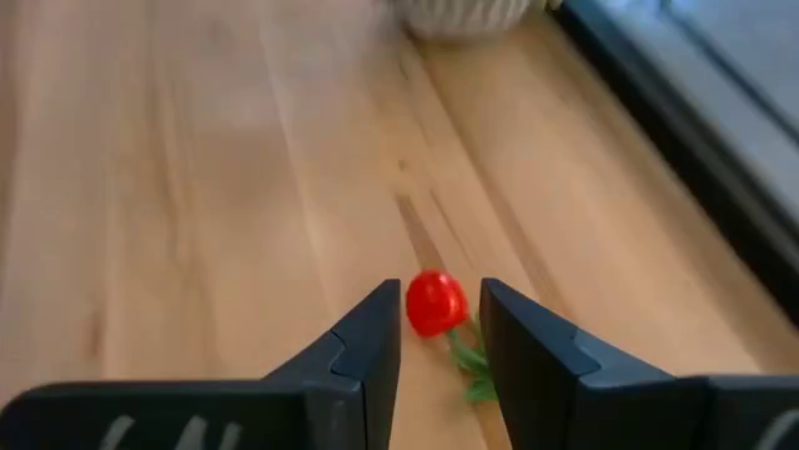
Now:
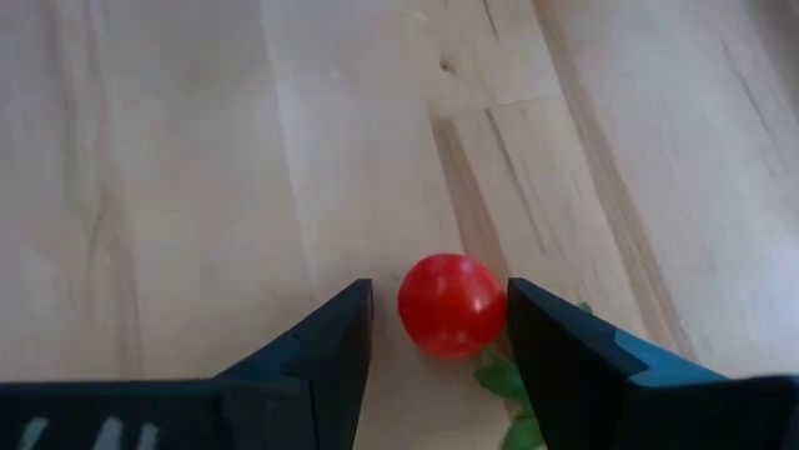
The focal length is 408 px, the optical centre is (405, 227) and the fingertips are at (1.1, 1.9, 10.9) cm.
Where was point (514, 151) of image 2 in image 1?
[450, 213]
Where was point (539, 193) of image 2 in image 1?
[468, 237]
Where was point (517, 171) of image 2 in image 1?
[453, 226]
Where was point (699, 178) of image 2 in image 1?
[570, 221]
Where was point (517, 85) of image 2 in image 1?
[447, 174]
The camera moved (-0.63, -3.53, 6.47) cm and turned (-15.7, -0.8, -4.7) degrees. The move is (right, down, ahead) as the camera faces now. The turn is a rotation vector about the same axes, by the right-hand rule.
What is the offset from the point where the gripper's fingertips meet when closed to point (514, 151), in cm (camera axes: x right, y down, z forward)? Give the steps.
Match in image 1: (450, 213)
Lens distortion: small
Without the rotation = (450, 213) rotated by (15.7, 0.8, 4.7) degrees = (464, 101)
Disparity in x = 464 - 514 = -50 px
Pixels from centre = 464 - 405 = 59 px
Depth = (focal length * move right - pixels from centre * move ahead) / disparity = (408 * (-0.63) - 59 * 6.47) / (-50) = (-257.04 - 381.73) / (-50) = -638.77 / (-50) = 12.8 cm
Right of the camera = (x - centre x) * depth / focal length = (514 - 405) * 12.8 / 408 = 3.4 cm
Down from the camera = (y - centre y) * depth / focal length = (151 - 227) * 12.8 / 408 = -2.4 cm
From the fingertips = (right, down, depth) - fingertips = (3.4, -2.4, 12.8) - (1.1, 1.9, 10.9) = (2.3, -4.3, 1.9) cm
Would the fingertips close on that exact spot? no
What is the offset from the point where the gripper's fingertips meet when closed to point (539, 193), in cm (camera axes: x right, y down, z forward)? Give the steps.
Match in image 1: (468, 237)
Lens distortion: small
Without the rotation = (468, 237) rotated by (15.7, 0.8, 4.7) degrees = (479, 129)
Disparity in y = 129 - 193 = -64 px
Pixels from centre = 129 - 227 = -98 px
Depth = (focal length * move down - pixels from centre * move ahead) / disparity = (408 * (-3.53) - (-98) * 6.47) / (-64) = (-1440.24 - (-634.06)) / (-64) = -806.18 / (-64) = 12.6 cm
Right of the camera = (x - centre x) * depth / focal length = (539 - 405) * 12.6 / 408 = 4.1 cm
Down from the camera = (y - centre y) * depth / focal length = (193 - 227) * 12.6 / 408 = -1.1 cm
From the fingertips = (right, down, depth) - fingertips = (4.1, -1.1, 12.6) - (1.1, 1.9, 10.9) = (3.0, -3.0, 1.7) cm
Would the fingertips close on that exact spot? no
